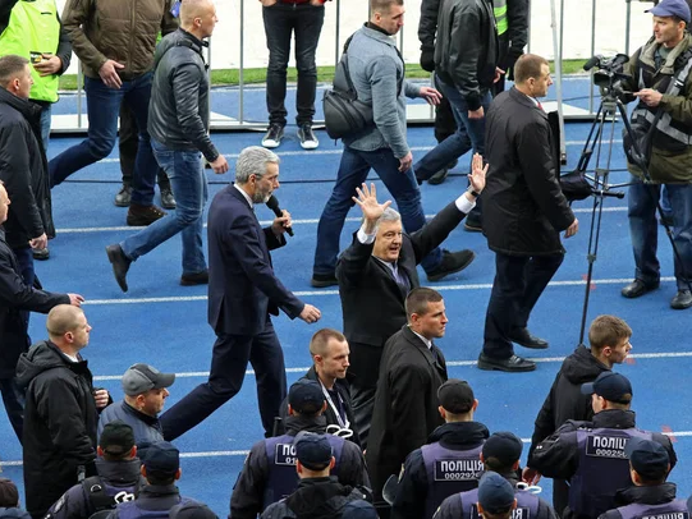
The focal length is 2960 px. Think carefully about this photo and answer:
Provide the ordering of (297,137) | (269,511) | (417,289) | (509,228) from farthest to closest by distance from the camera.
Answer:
(297,137), (509,228), (417,289), (269,511)

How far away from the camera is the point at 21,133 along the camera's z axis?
2047 centimetres

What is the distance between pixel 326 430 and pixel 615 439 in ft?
4.83

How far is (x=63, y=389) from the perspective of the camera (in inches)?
610

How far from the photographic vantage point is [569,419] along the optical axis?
599 inches

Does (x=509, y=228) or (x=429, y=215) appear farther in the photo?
(x=429, y=215)

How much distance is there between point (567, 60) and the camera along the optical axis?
38.7 meters

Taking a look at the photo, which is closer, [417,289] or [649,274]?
[417,289]

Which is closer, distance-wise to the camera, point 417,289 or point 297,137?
point 417,289

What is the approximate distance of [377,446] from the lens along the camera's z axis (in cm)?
1562

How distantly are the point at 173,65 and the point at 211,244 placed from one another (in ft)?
13.7

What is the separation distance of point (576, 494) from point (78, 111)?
17534 mm

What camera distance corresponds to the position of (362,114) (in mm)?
22922

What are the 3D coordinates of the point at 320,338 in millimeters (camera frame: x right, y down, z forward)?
(-134, 413, 15555)

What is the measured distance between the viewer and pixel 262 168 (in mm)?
18376

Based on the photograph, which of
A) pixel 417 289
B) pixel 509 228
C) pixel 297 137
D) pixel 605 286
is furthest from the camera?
pixel 297 137

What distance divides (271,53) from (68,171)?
399 cm

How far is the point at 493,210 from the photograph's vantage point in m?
21.0

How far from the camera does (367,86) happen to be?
902 inches

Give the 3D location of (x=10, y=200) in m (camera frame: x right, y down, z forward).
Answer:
(-2.30, -0.41, 20.36)

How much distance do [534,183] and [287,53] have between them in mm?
9200

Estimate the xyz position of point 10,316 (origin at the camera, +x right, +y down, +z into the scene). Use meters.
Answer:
(-2.06, 0.35, 18.27)

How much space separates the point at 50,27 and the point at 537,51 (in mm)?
16581
